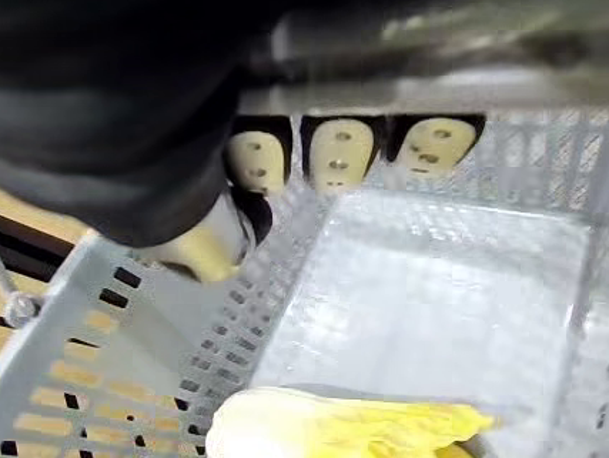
what is distance between the grey metal handle seen at x=525, y=12 and the surface at x=541, y=283
approximately 28.9cm

For this image, is the grey metal handle seen at x=525, y=12 less than 2cm away from the camera? Write 1 for yes and 0 for no.
0

How far do you reckon the surface at x=355, y=143 is from the surface at x=124, y=194?
approximately 4.7cm

What depth would a depth sensor at the camera report for the surface at x=97, y=141?
approximately 5.5cm

Quick one: depth of the surface at x=542, y=310?
approximately 30.1cm

What's the camera's distance to the surface at x=541, y=283?
approximately 30.6cm

The surface at x=211, y=200 — depth?
approximately 8.1cm

